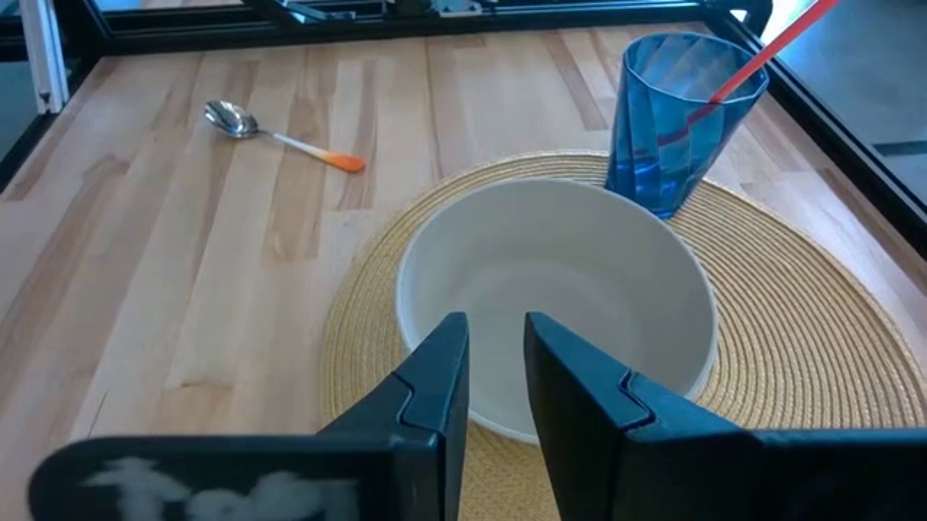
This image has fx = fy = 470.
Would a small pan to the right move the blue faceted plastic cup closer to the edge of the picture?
no
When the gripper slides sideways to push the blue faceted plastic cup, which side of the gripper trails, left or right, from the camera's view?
left
